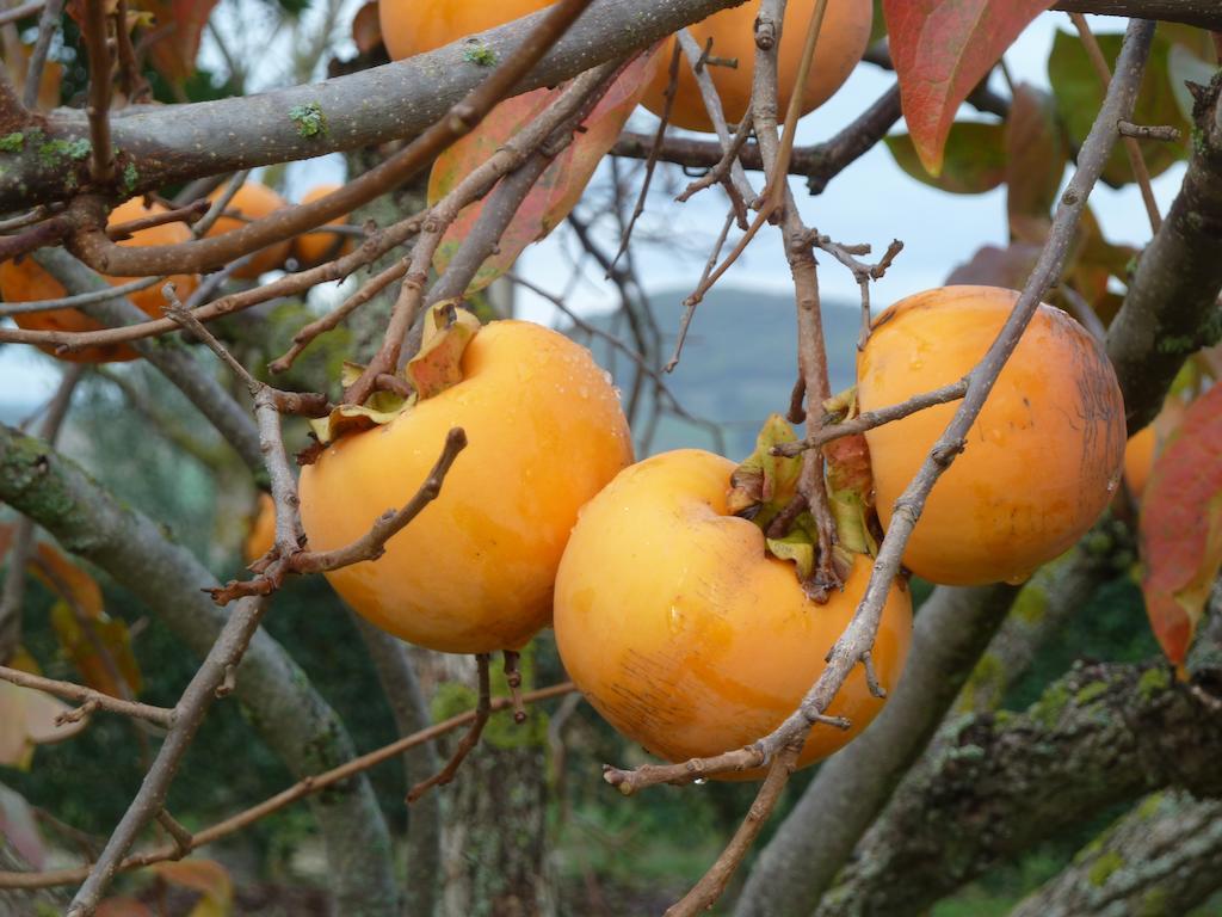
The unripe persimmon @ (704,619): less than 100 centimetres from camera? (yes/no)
yes

